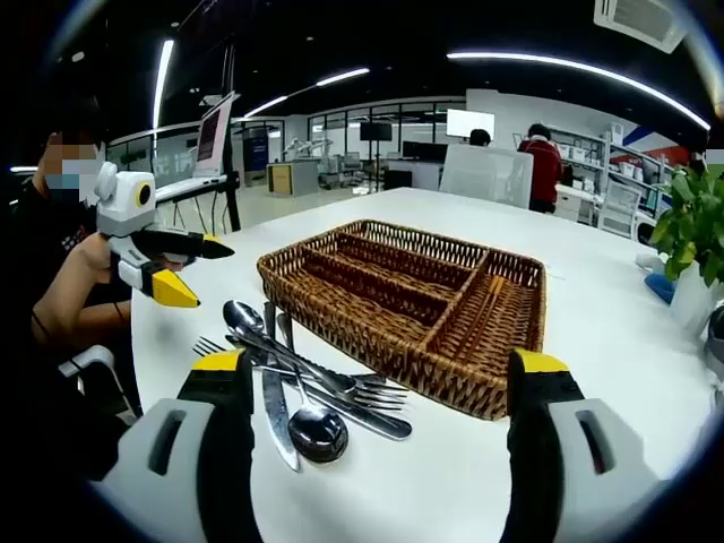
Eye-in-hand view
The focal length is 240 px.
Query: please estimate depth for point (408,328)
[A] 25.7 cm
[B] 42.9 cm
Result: [A] 25.7 cm
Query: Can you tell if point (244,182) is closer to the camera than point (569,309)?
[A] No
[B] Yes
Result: [A] No
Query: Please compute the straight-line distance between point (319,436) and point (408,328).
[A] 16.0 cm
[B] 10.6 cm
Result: [A] 16.0 cm
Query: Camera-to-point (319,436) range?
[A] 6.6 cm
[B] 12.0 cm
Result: [B] 12.0 cm
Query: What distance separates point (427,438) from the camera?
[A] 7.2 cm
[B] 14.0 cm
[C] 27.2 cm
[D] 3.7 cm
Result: [B] 14.0 cm
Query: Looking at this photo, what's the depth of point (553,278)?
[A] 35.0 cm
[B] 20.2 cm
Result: [A] 35.0 cm
